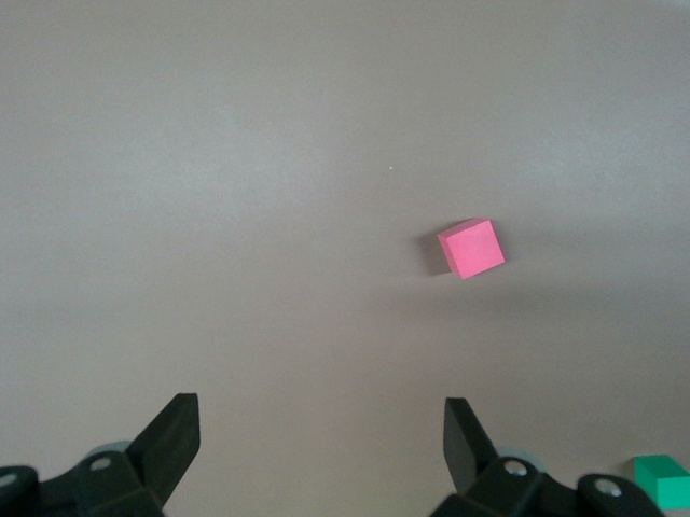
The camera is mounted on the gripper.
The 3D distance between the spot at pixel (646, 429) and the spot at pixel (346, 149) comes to 0.612 m.
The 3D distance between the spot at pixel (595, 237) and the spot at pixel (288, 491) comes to 0.602 m.
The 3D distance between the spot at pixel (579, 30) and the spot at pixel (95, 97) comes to 0.658 m.
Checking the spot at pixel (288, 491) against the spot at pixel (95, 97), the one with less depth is the spot at pixel (95, 97).
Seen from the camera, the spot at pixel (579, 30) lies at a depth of 0.544 m.
